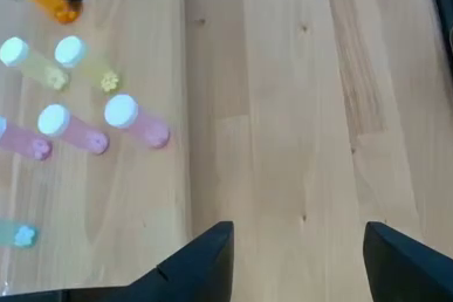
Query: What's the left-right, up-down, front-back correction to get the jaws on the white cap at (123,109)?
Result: 4.7 inches left, 0.2 inches up, 7.9 inches forward
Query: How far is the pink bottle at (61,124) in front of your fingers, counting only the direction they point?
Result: Roughly 8.2 inches
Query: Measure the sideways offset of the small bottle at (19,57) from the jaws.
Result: 9.3 inches left
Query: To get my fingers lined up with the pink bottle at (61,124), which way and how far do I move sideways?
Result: 7.0 inches left
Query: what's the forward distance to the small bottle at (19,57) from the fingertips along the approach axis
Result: Roughly 10.4 inches
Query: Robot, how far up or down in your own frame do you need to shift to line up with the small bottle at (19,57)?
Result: 1.7 inches up
